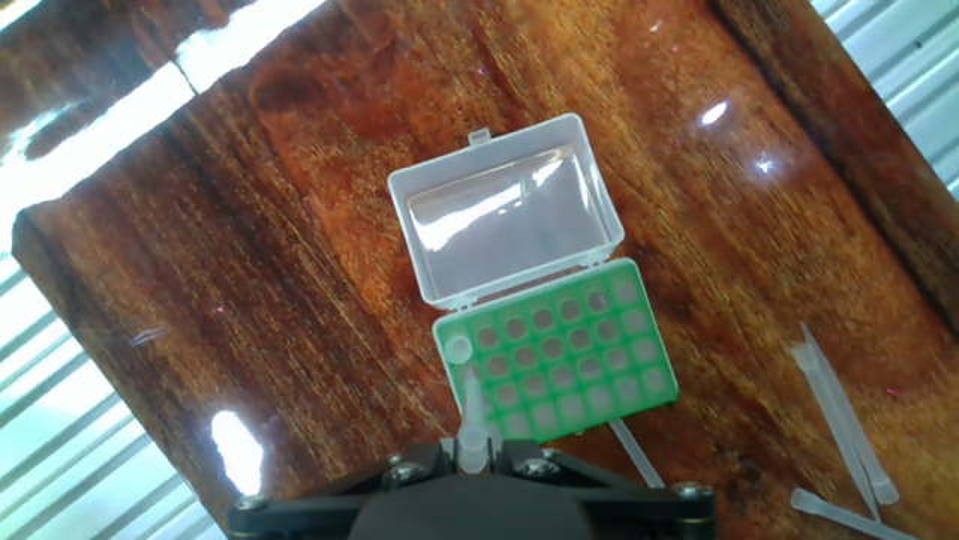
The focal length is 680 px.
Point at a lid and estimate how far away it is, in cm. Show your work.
Pixel: (504, 207)
Edges: (407, 240), (600, 176)
Size in pixels = √((600 - 407)² + (240 - 176)²) = 203 px
Physical size ≈ 14.8 cm
Depth = focal length × physical size / size in pixels = 680 × 14.8 / 203 = 49.6 cm
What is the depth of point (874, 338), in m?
0.525
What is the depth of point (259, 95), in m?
0.521
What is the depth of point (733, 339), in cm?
52.5
